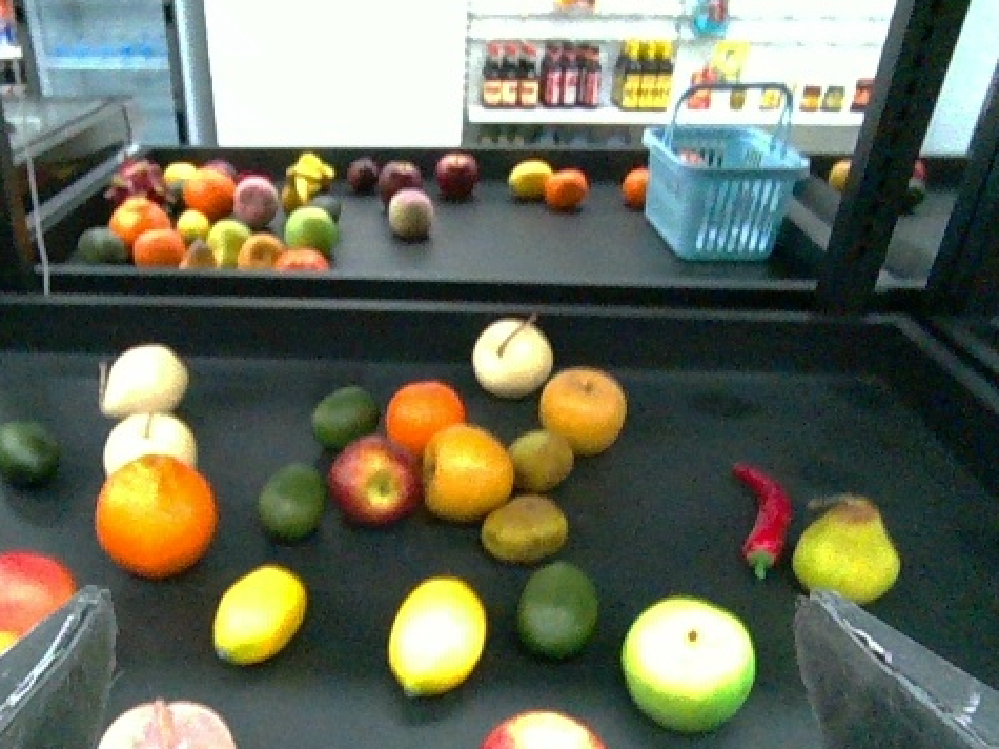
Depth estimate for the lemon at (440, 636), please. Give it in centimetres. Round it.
57 centimetres

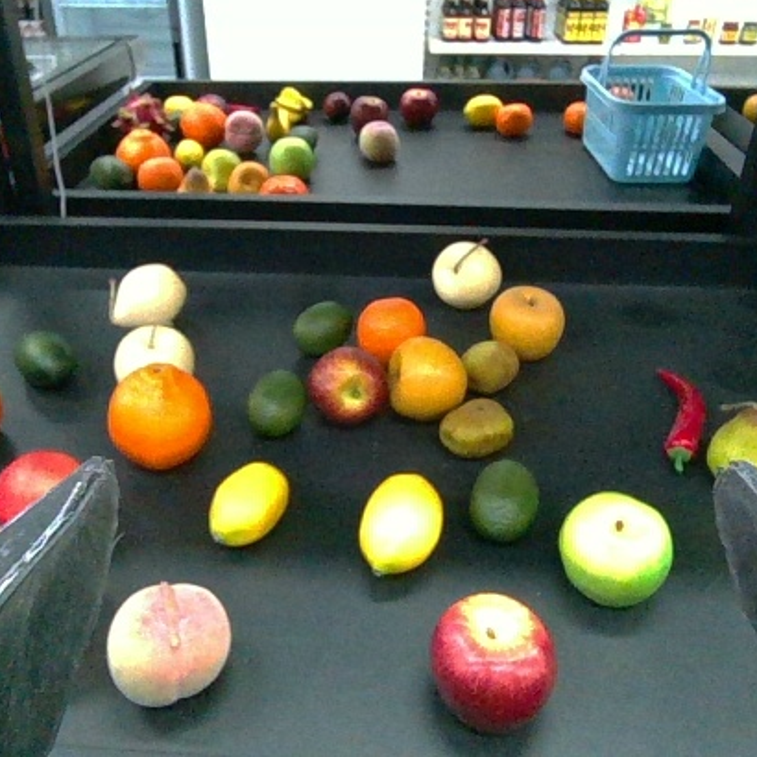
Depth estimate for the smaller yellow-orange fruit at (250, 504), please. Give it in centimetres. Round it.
61 centimetres

